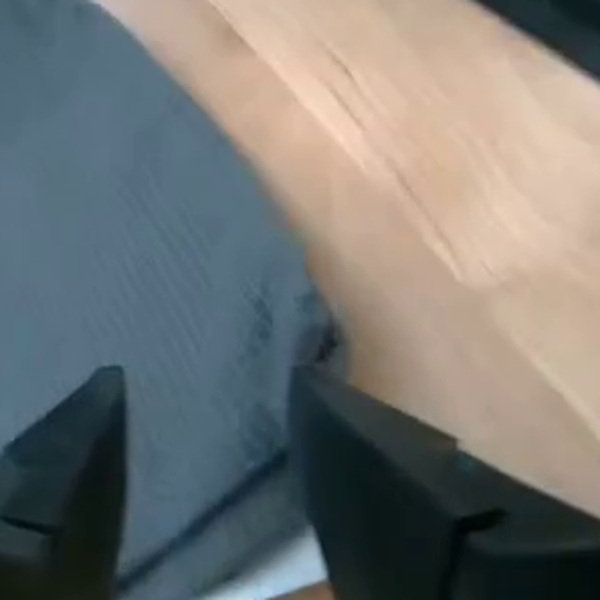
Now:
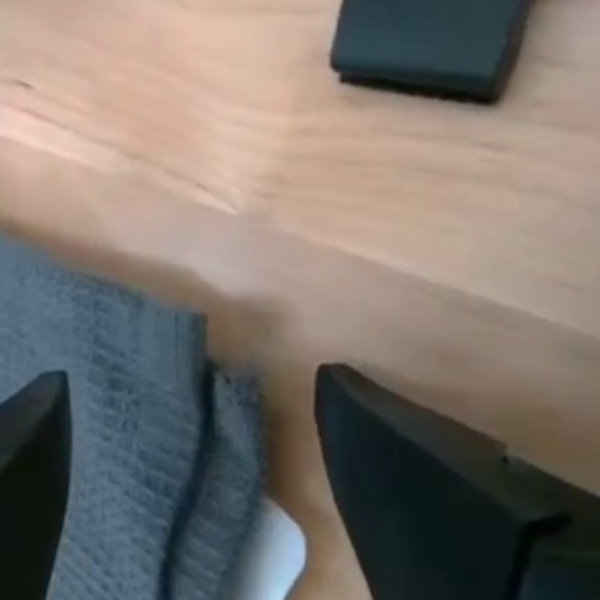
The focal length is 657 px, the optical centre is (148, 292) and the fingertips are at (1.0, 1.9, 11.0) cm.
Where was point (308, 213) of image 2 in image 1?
[529, 322]
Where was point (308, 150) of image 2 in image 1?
[567, 274]
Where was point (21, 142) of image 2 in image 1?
[308, 109]
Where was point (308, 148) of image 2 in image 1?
[569, 273]
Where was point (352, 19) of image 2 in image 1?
out of view
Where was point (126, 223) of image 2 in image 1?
[355, 227]
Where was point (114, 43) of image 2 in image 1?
[453, 91]
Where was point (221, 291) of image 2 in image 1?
[400, 332]
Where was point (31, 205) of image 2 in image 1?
[282, 159]
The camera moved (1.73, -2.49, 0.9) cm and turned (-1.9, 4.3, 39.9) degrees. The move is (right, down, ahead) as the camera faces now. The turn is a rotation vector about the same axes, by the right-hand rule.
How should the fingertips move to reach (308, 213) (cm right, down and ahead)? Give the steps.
Match in image 1: (529, 322)
Lens distortion: small
Corrected for the turn = (529, 322) rotated by (1.9, -4.3, -39.9) degrees = (398, 74)
Disparity in y = 74 - 213 = -139 px
Pixels from centre = 74 - 292 = -218 px
Depth = (focal length × move down - pixels from centre × move ahead) / disparity = (657 × (-2.49) - (-218) × 0.9) / (-139) = (-1635.93 - (-196.2)) / (-139) = -1439.73 / (-139) = 10.4 cm
Right of the camera = (x - centre x) × depth / focal length = (308 - 148) × 10.4 / 657 = 2.5 cm
Down from the camera = (y - centre y) × depth / focal length = (213 - 292) × 10.4 / 657 = -1.3 cm
From the fingertips = (right, down, depth) - fingertips = (2.5, -1.3, 10.4) - (1.0, 1.9, 11.0) = (1.5, -3.2, -0.6) cm
If I closed now, would that point be between the fingertips? no
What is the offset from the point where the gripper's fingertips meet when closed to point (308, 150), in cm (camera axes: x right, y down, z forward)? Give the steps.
Match in image 1: (567, 274)
Lens distortion: small
Corrected for the turn = (567, 274) rotated by (1.9, -4.3, -39.9) degrees = (396, 15)
Disparity in y = 15 - 150 = -135 px
Pixels from centre = 15 - 292 = -277 px
Depth = (focal length × move down - pixels from centre × move ahead) / disparity = (657 × (-2.49) - (-277) × 0.9) / (-135) = (-1635.93 - (-249.3)) / (-135) = -1386.63 / (-135) = 10.3 cm
Right of the camera = (x - centre x) × depth / focal length = (308 - 148) × 10.3 / 657 = 2.5 cm
Down from the camera = (y - centre y) × depth / focal length = (150 - 292) × 10.3 / 657 = -2.2 cm
From the fingertips = (right, down, depth) - fingertips = (2.5, -2.2, 10.3) - (1.0, 1.9, 11.0) = (1.5, -4.1, -0.7) cm
If I closed now, would that point be between the fingertips? no
